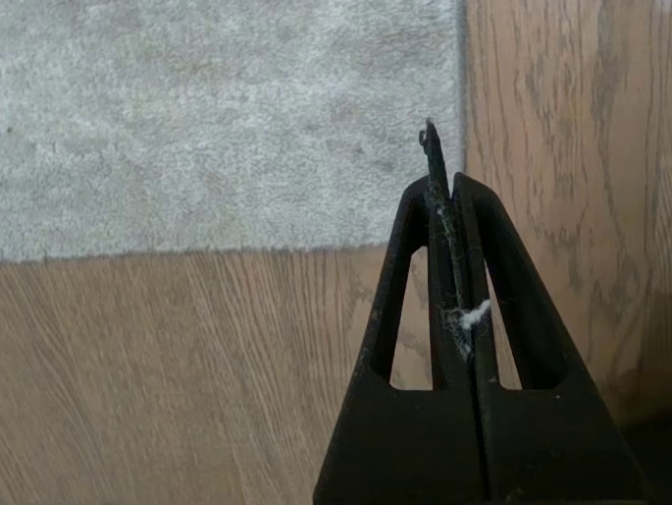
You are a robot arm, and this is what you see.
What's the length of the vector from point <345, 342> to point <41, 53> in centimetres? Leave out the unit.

32.0

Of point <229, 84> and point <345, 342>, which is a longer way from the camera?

point <345, 342>

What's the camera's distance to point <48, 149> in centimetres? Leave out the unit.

49.3

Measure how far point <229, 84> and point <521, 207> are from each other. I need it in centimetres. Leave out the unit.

23.5

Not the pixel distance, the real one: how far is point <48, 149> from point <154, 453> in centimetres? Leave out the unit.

30.9

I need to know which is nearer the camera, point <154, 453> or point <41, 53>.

point <41, 53>

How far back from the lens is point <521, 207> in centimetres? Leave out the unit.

47.6

